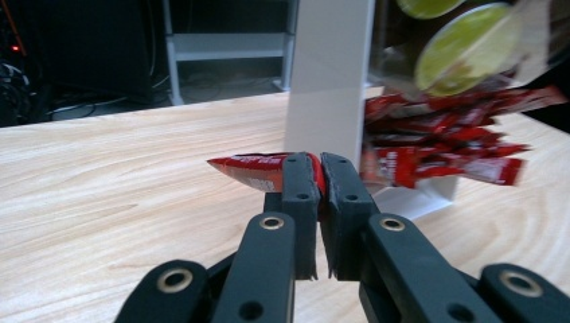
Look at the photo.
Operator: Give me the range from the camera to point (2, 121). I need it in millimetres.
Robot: 1152 mm
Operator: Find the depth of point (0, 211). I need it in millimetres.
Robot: 234 mm
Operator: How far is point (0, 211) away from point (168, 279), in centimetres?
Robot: 27.2 cm
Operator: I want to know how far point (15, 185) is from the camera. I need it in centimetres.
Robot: 25.9 cm
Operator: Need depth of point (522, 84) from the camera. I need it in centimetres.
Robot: 20.5 cm
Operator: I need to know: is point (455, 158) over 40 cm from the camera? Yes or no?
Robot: no
